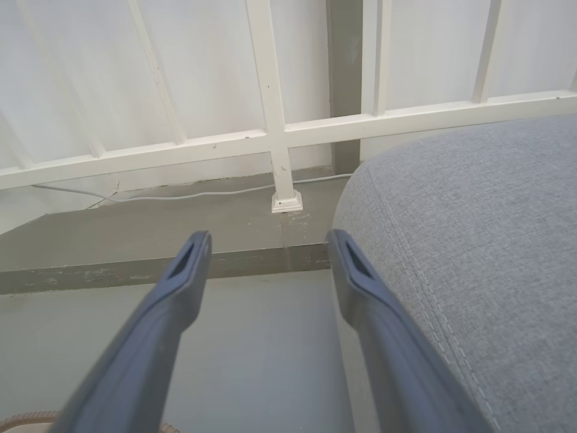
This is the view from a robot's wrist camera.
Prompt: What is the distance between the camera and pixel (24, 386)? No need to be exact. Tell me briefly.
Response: Looks like 468 mm.

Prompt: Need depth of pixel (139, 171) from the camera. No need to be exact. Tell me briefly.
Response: About 888 mm from the camera.

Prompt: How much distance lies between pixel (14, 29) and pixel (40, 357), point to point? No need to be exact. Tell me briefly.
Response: Roughly 769 mm in a straight line.

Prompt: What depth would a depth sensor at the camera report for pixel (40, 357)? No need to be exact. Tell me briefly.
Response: It's about 512 mm away.

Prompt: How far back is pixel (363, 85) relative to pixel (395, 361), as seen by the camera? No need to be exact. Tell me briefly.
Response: About 672 mm.

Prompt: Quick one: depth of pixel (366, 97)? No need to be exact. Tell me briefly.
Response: 755 mm, roughly.

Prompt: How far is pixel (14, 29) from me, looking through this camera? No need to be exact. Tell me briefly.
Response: I'd estimate 627 mm.

